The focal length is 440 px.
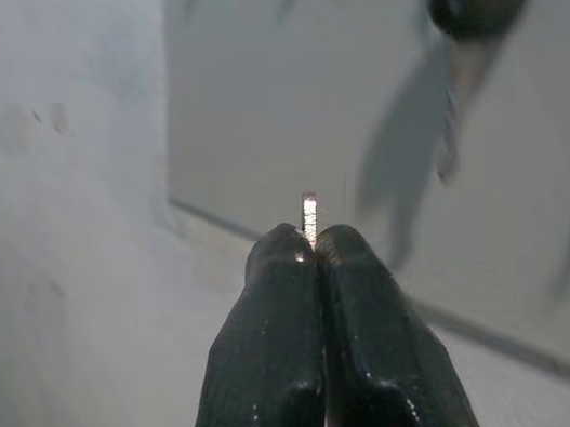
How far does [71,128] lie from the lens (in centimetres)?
33.5

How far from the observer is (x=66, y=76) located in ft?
1.040

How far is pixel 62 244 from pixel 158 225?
18.3cm

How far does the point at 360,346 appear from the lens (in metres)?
0.062

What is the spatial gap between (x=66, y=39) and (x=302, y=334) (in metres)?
0.316

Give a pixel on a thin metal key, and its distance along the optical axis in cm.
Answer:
(307, 216), 11.3 cm

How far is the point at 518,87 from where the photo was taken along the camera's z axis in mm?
132

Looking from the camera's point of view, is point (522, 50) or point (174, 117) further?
point (174, 117)

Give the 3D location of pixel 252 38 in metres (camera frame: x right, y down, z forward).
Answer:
(-0.014, -0.077, 0.194)

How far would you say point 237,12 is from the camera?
0.641 feet

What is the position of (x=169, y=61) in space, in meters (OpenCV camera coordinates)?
(-0.062, -0.082, 0.236)

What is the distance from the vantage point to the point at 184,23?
0.720ft

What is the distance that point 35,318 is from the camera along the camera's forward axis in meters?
0.548

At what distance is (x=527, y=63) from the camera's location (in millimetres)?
129

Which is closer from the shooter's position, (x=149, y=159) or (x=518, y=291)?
(x=518, y=291)

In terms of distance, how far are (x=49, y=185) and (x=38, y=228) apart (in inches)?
3.02

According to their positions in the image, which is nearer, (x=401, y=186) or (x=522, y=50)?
(x=522, y=50)

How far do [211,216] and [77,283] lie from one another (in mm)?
242
